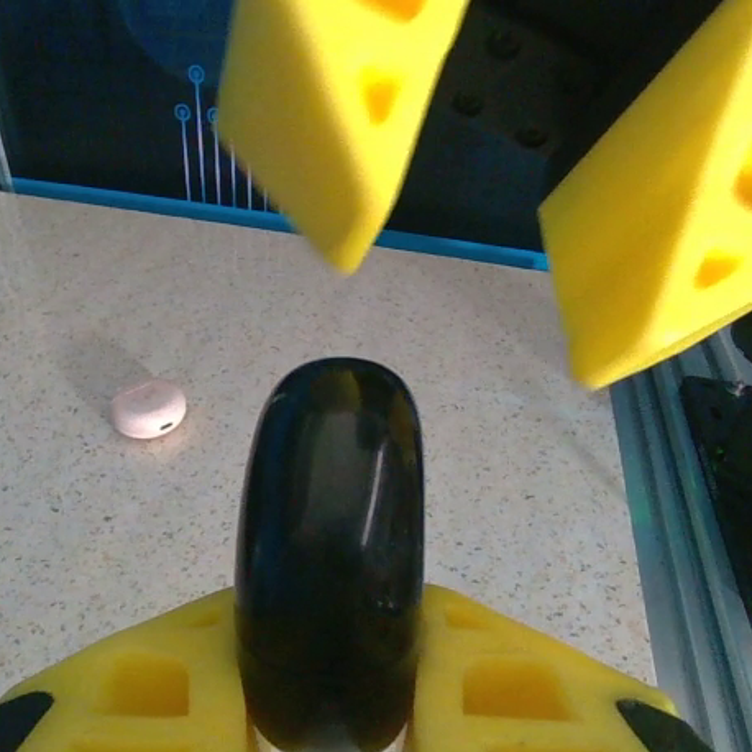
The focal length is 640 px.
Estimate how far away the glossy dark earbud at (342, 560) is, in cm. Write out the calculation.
Physical size ≈ 1.9 cm
Edge pixels: (237, 560), (422, 560)
Size in pixels = 422 - 237 = 185 px
Distance from the camera = focal length * physical size / size in pixels = 640 * 1.9 / 185 = 6.6 cm
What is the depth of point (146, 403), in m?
0.404
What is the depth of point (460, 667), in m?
0.065
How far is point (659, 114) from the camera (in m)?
0.092
